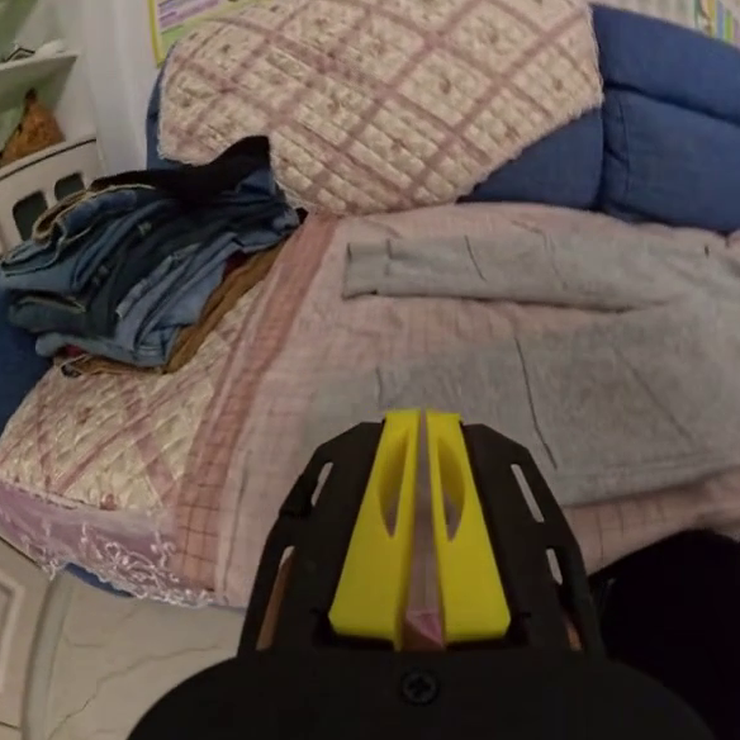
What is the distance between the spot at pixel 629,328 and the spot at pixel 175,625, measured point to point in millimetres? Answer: 1652 millimeters.
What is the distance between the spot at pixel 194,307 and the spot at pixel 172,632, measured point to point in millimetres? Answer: 1203 millimeters.
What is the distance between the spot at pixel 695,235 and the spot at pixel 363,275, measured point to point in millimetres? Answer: 1052 millimeters.
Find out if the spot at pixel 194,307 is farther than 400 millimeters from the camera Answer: Yes.
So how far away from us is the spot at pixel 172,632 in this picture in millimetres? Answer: 1015 millimeters.
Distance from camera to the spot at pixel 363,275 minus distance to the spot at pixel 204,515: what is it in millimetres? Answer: 322 millimeters.
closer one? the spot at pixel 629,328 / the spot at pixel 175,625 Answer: The spot at pixel 629,328.
